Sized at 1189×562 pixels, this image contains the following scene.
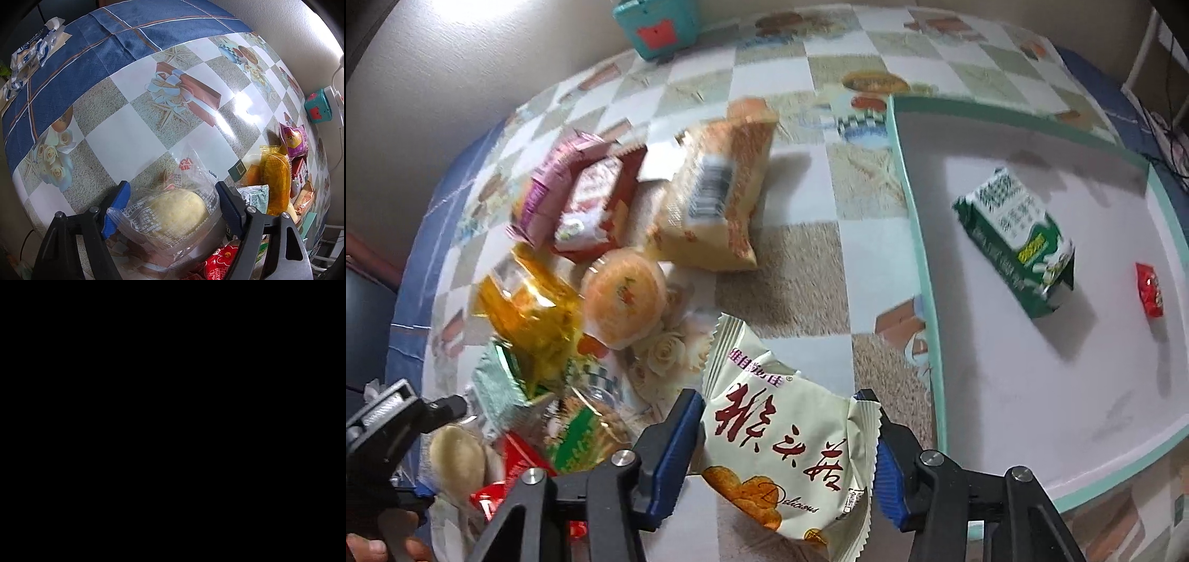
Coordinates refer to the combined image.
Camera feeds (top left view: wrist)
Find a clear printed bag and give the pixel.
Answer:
[178,206]

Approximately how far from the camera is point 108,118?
12.6 centimetres

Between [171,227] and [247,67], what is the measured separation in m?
0.267

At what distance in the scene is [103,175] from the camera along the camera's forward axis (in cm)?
11.8

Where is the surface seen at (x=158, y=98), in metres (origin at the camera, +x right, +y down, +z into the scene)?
(-0.015, -0.054, 0.139)

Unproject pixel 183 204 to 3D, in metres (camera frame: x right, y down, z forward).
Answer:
(0.008, 0.039, 0.086)

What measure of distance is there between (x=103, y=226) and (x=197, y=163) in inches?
4.13

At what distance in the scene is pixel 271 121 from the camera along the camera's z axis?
6.69 inches

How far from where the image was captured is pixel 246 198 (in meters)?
0.113

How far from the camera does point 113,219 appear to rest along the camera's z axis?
71mm

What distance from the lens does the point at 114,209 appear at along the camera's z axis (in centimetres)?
7.5

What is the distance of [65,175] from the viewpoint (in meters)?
0.108

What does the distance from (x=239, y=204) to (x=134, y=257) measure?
4.97 inches

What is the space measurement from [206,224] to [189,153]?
73 mm

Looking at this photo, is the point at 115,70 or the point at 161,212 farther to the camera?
the point at 115,70

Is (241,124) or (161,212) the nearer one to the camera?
(161,212)

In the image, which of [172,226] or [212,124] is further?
[212,124]

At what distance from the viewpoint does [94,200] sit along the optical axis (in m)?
0.112
